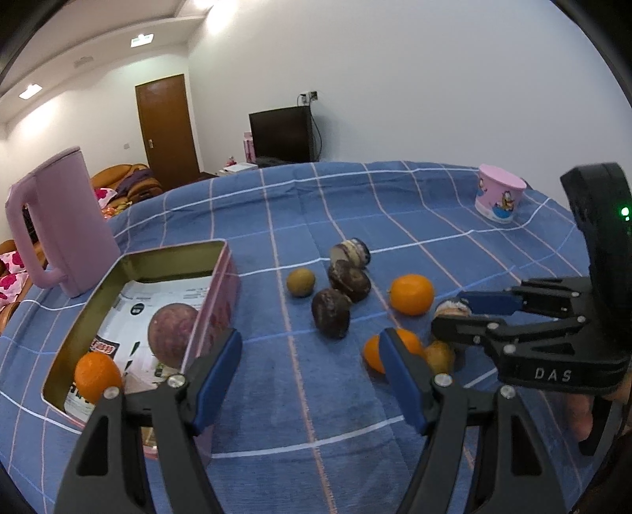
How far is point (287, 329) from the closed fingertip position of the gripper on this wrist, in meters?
0.069

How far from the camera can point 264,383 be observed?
0.157 meters

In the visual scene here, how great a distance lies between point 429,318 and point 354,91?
1.466m

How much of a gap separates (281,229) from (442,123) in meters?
1.057

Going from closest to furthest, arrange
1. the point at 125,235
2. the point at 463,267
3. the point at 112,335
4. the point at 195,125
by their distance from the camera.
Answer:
1. the point at 112,335
2. the point at 463,267
3. the point at 125,235
4. the point at 195,125

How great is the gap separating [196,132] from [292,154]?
3044 millimetres

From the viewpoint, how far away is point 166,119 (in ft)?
9.708

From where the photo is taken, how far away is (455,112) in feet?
2.520

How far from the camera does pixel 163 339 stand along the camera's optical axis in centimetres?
14.0

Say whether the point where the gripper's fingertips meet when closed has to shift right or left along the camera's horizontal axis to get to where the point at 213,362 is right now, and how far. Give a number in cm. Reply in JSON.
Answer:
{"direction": "left", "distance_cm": 3.7}

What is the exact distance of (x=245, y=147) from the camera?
7.039ft

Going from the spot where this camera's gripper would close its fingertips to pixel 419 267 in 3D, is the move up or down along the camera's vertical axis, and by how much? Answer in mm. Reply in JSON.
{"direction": "up", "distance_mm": 38}

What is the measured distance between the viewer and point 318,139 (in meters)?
1.544

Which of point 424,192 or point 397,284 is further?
point 424,192

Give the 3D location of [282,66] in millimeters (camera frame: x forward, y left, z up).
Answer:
(1409, 212, 1626)

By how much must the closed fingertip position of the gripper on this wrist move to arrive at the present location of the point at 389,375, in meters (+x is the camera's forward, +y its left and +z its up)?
(-0.036, -0.035, -0.011)

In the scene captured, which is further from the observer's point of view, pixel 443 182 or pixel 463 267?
pixel 443 182

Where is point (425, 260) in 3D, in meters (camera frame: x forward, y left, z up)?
(0.259, -0.135, 0.011)

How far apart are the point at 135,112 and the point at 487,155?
450.3cm

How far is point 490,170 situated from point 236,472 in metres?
0.542

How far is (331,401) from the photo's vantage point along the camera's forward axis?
14.2 cm

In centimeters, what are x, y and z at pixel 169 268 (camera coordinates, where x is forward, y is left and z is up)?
(24.7, 16.2, 0.2)

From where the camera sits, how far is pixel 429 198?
0.389 m

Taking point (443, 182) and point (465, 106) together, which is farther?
point (465, 106)

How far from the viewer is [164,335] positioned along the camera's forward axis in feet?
0.461

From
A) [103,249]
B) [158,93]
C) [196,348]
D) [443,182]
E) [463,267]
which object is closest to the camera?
[196,348]

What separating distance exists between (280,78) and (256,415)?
7.066 feet
